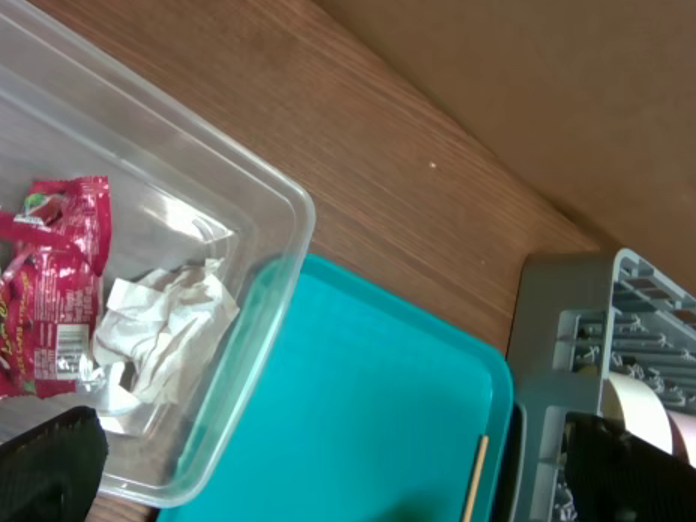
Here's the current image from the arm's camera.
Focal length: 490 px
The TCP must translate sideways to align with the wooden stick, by 14.4 centimetres to the right.
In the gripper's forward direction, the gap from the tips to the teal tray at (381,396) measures 26.1 centimetres.
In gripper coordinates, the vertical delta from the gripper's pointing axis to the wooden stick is 29.7 centimetres down.
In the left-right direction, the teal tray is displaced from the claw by 3.9 centimetres to the right.
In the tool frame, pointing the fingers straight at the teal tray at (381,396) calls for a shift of 3.9 centimetres to the right and 22.2 centimetres down.
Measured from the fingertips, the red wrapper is 25.7 centimetres away.
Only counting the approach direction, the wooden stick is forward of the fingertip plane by 28.3 centimetres.
